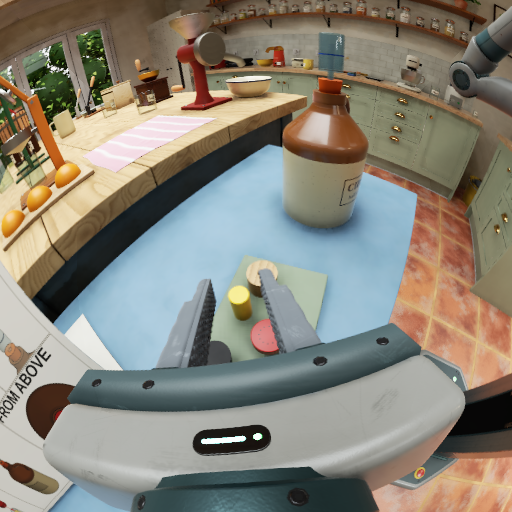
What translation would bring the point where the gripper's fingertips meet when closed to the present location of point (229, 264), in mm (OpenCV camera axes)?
(-23, -14, 144)

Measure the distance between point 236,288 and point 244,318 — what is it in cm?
4.5

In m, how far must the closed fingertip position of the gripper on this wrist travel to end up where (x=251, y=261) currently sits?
0.137

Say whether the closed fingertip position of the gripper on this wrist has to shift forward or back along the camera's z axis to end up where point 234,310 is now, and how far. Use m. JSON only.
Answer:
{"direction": "forward", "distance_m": 0.057}

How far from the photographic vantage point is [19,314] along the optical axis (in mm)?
127

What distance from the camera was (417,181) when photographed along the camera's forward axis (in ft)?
6.073

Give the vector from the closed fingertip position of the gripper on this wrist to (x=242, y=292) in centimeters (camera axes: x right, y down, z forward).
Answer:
(0.2, 1.4, 4.8)

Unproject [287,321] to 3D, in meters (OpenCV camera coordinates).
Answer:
(0.016, 0.033, 0.113)

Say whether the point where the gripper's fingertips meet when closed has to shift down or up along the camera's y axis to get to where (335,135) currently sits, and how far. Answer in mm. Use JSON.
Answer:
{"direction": "up", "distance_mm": 191}

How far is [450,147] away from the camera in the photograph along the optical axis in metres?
1.355

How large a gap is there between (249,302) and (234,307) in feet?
0.060

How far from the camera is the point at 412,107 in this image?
4.481ft

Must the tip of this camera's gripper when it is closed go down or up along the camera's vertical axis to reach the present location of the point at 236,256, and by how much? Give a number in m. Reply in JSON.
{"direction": "up", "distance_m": 0.027}

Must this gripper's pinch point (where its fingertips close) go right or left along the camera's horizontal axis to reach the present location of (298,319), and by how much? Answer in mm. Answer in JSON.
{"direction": "right", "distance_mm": 39}

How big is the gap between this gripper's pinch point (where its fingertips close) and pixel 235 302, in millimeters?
47

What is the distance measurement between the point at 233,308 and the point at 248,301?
2.1cm

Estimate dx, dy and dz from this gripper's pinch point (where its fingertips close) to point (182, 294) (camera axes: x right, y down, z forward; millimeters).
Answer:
(-90, 29, 114)

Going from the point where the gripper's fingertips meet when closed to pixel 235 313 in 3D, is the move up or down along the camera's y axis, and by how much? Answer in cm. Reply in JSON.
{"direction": "down", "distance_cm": 4.2}

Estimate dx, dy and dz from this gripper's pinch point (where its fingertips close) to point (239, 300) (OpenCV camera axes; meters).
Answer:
(-0.001, 0.022, 0.042)

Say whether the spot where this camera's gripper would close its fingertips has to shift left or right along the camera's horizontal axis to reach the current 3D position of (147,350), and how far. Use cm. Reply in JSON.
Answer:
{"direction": "left", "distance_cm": 12.8}
